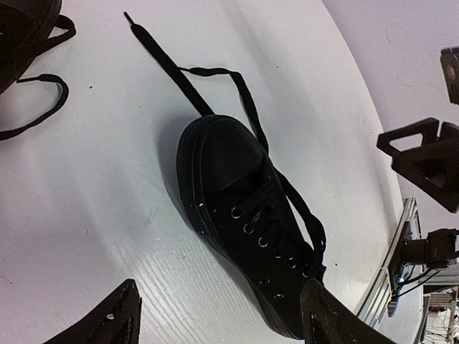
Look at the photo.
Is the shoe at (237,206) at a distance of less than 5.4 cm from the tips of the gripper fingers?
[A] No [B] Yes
A
